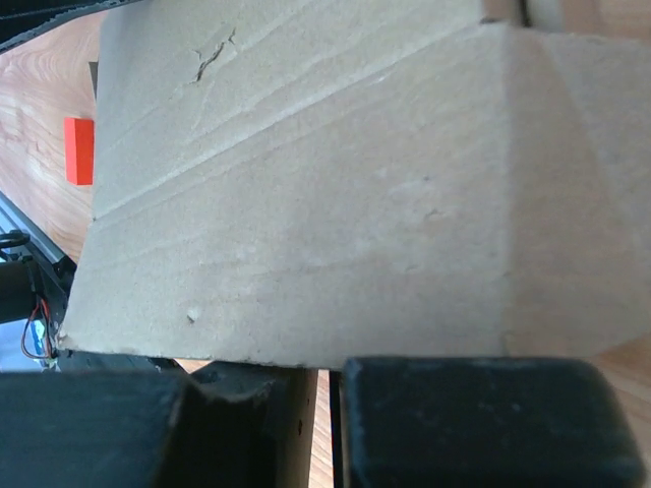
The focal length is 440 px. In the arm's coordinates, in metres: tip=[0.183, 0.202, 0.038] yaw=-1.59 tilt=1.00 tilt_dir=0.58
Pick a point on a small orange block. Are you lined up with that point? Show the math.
Small orange block: pixel (77, 126)
Going straight down, the gripper lands at: (324, 294)
Offset right in the picture ≈ -0.270 m
Offset up in the picture ≈ 0.086 m
Picture right, in the arm's axes = (cos(yaw), sin(yaw)) = (cos(-1.59), sin(-1.59)) = (-0.019, -1.000)
Picture up, in the arm's axes = (-sin(yaw), cos(yaw)) = (1.000, -0.019)
Move = offset right × picture right + offset up × picture up = -0.270 × (-0.019, -1.000) + 0.086 × (1.000, -0.019) = (0.091, 0.268) m
Goal = tip + move = (0.183, 0.202) + (0.091, 0.268) = (0.274, 0.470) m
Distance to move = √(0.091² + 0.268²) = 0.283 m
Lined up (within 0.02 m)? 0.283 ≥ 0.02, so no
